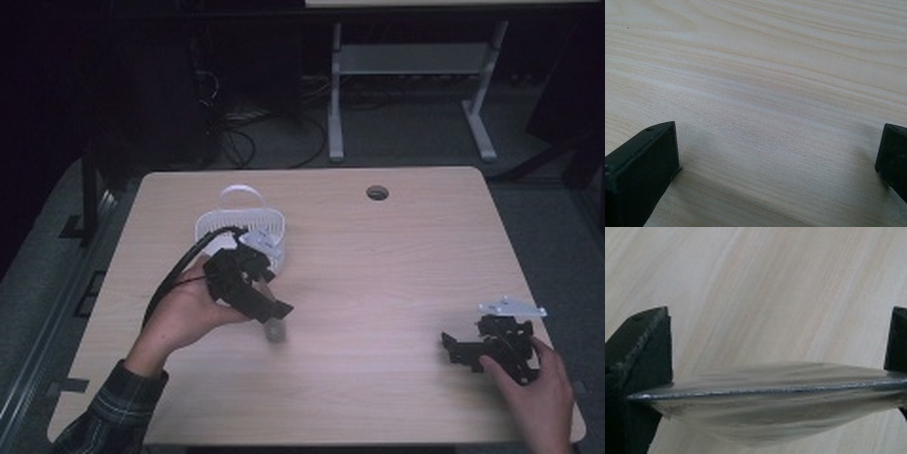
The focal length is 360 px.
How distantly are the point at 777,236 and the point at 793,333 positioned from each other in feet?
0.237

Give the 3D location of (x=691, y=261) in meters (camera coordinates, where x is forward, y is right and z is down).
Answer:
(0.248, -0.045, -0.055)

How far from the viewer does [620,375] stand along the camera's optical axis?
71mm

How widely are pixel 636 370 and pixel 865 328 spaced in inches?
7.76

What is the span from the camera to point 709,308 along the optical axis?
242mm

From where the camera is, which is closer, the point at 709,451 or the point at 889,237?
the point at 709,451

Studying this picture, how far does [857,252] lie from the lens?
259 millimetres

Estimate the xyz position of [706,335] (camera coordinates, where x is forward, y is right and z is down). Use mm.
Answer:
(239, -33, -4)

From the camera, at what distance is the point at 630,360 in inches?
3.03

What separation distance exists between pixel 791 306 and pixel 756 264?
1.51 inches

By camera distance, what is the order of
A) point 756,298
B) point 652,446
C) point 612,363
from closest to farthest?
1. point 612,363
2. point 652,446
3. point 756,298

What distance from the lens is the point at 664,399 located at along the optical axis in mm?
72

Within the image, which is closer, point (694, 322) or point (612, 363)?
point (612, 363)

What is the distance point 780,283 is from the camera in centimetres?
25.0

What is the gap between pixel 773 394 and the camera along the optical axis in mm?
72

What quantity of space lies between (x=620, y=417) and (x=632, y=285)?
18.8 centimetres

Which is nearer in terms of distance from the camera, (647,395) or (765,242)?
(647,395)

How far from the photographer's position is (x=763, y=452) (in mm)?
227

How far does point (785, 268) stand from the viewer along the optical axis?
25.2 centimetres

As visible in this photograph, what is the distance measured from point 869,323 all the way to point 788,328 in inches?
2.18

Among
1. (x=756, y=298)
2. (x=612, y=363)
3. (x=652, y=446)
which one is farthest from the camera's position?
(x=756, y=298)

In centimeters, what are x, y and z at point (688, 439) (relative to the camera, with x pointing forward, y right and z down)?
(22.6, -4.1, 6.0)

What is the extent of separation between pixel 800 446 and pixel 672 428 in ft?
0.259
